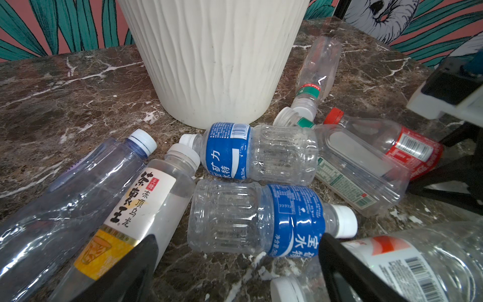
Reading the objects left to right like words in a sentence, does the yellow-labelled tea bottle at [136, 209] come before or after the blue-labelled bottle at [295, 219]?
A. after
B. before

B

Which direction in the camera image, right or left, would you advise sending the gripper so it ends up farther from the blue-labelled bottle at [295, 219]?
A. right
B. left

B

